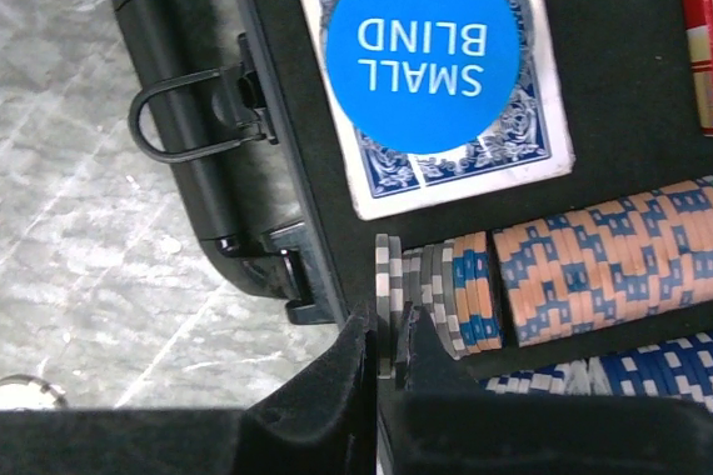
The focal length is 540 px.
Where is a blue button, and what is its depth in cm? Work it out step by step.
Position in the image: (422, 54)
Edges: (327, 52), (519, 52)
Size in pixels = 519 - 327 = 192 px
Real size ~ 4.9 cm
Distance = focal length * real size / size in pixels = 540 * 4.9 / 192 = 13.8 cm
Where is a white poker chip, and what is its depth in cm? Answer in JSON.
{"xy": [20, 391], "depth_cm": 24.8}
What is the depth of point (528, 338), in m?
0.167
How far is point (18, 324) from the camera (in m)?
0.242
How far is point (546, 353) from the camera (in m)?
0.183
